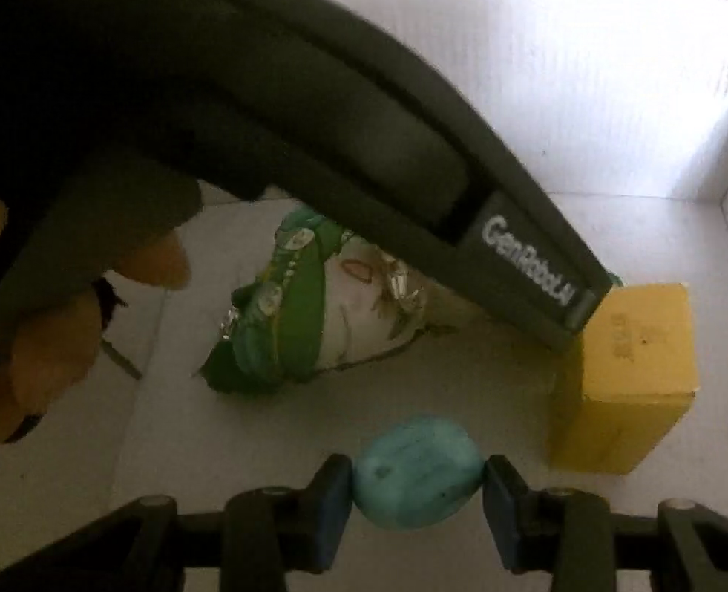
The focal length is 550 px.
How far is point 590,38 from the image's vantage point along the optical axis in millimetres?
181

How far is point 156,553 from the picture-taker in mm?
71

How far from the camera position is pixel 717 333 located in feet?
0.649

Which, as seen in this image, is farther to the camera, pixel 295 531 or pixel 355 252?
pixel 355 252

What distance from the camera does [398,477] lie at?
0.419 ft

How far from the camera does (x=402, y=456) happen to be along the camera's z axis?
130 millimetres

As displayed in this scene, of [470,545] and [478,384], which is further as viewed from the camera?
[478,384]

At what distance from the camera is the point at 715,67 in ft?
0.569

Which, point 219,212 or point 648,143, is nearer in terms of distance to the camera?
point 648,143

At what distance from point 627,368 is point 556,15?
0.434 feet

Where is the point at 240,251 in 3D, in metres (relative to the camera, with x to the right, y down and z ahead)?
(-0.060, -0.022, 0.265)

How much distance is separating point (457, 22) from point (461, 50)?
0.012m

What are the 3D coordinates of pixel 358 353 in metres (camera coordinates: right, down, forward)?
(-0.002, 0.020, 0.192)

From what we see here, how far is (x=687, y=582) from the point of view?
0.058 meters

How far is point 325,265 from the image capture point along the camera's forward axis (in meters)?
0.193

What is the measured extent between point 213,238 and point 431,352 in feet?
0.419

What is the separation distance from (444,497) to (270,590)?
2.84 inches

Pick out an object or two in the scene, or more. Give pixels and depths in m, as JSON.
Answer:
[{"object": "box floor", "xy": [655, 232], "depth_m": 0.229}, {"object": "yellow carton", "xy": [637, 367], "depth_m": 0.123}]
